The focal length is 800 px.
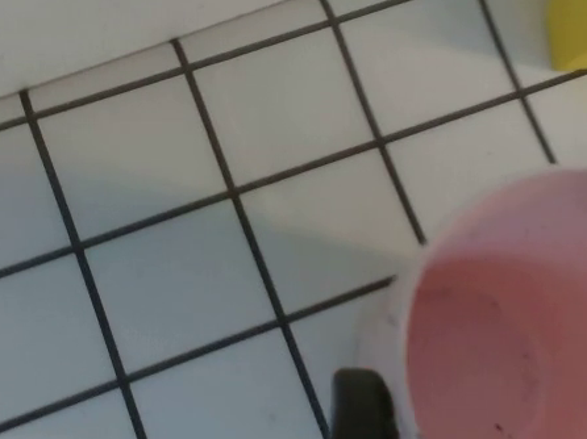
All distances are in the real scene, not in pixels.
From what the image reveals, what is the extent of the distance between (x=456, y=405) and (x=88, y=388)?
11.7cm

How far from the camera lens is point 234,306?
26.8 centimetres

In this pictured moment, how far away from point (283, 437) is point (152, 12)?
14.5cm

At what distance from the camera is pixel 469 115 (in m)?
0.30

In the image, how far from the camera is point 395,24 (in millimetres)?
304

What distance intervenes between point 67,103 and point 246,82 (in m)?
0.06

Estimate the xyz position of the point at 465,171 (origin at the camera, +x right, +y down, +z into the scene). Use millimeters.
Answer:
(62, -17, 292)

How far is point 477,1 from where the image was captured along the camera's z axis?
0.31m

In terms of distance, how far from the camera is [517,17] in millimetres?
310

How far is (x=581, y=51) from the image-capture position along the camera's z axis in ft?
0.92

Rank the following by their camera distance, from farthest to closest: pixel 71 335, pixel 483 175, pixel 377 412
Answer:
1. pixel 483 175
2. pixel 71 335
3. pixel 377 412

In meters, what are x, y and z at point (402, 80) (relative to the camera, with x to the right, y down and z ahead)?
(0.040, -0.051, 0.299)

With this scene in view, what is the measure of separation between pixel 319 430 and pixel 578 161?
0.445 ft

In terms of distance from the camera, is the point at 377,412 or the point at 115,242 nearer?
the point at 377,412

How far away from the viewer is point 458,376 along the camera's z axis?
0.26 m

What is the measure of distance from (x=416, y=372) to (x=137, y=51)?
148 millimetres

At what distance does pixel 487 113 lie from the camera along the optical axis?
29.9 cm

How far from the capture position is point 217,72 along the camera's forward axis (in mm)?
290

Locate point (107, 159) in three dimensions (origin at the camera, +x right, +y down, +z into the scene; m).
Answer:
(-0.065, -0.021, 0.276)

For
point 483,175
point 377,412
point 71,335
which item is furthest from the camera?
point 483,175

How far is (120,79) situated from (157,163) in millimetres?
34
